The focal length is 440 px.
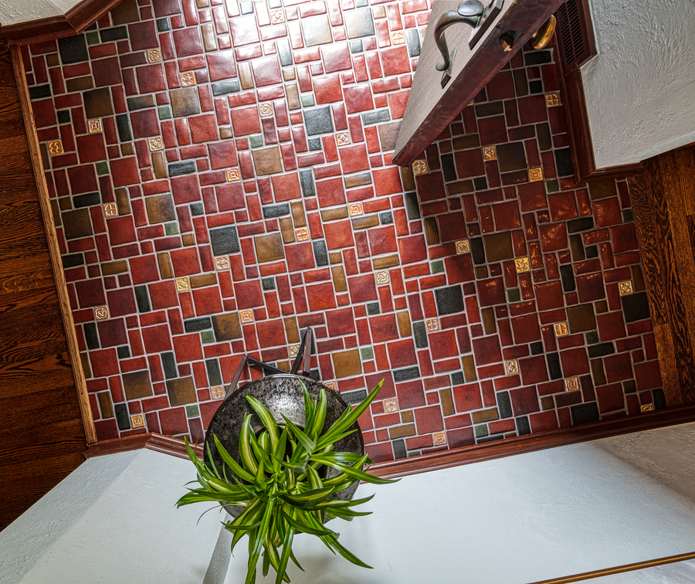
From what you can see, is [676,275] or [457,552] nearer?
[457,552]

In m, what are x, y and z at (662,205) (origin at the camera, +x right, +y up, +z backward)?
(1.67, 0.46, -2.32)

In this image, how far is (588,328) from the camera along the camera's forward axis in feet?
7.79

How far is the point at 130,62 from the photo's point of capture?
2.28 meters

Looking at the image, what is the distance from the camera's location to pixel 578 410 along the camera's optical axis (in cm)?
236

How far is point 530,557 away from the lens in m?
1.53

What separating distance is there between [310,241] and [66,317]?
1326mm

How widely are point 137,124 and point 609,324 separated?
273 cm

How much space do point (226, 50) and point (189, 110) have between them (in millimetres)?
364

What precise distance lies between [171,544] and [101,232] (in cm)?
156

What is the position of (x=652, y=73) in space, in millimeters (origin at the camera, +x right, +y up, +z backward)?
(1034, 741, -1484)

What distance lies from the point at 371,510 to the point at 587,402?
131cm

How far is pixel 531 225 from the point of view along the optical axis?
2.35m

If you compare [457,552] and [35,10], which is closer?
[457,552]

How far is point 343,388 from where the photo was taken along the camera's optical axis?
235cm

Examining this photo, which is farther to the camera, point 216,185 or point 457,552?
point 216,185

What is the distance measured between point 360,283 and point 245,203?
2.42ft

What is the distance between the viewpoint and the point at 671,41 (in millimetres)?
1341

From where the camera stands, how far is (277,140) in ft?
7.55

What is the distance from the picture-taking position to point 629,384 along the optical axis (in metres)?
2.37

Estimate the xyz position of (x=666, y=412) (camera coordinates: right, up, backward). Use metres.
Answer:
(1.68, -0.63, -2.31)
